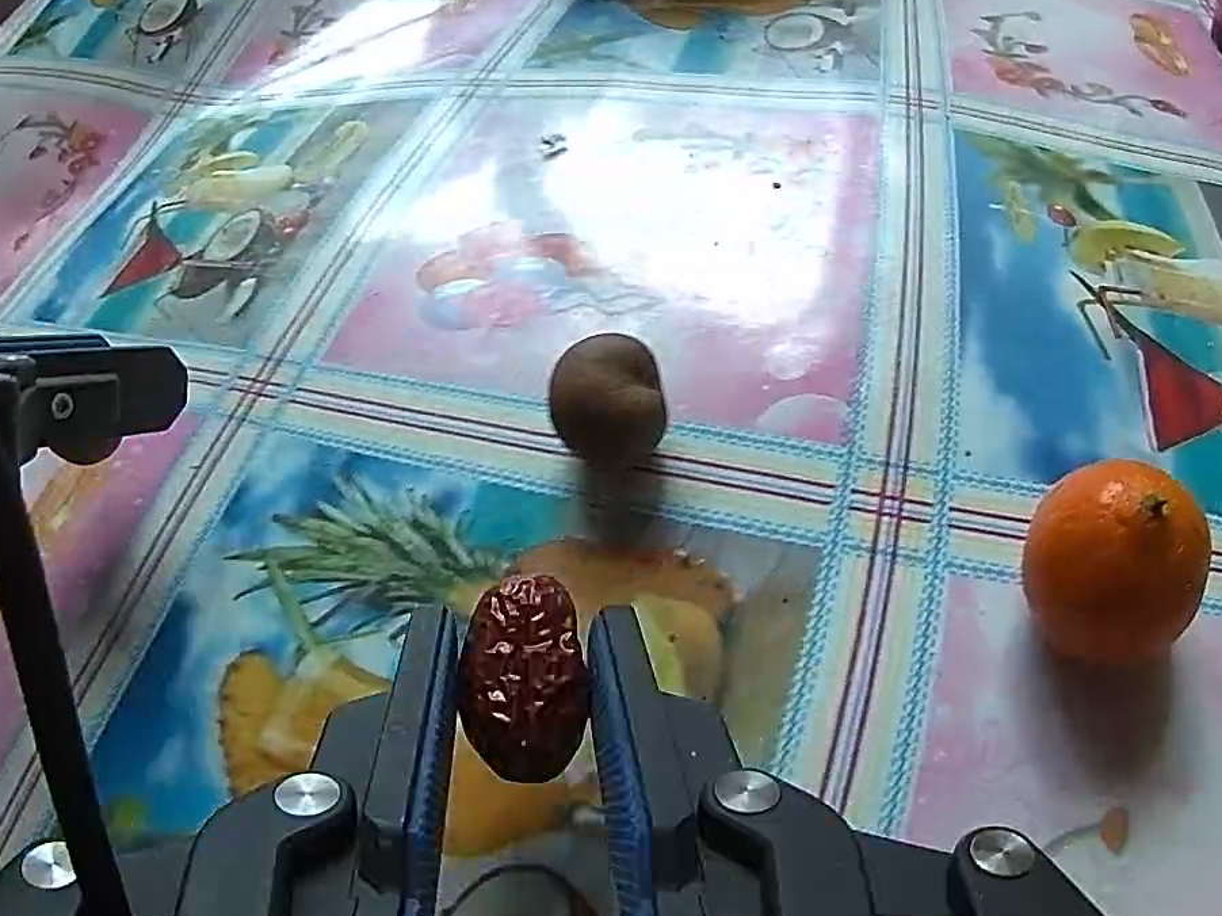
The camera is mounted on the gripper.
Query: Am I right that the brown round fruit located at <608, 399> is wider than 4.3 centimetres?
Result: nope
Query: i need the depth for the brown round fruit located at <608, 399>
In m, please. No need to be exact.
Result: 0.16 metres
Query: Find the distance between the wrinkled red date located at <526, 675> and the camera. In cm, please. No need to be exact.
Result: 11 centimetres
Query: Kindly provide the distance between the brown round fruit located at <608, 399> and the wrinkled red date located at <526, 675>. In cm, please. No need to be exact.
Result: 6 centimetres
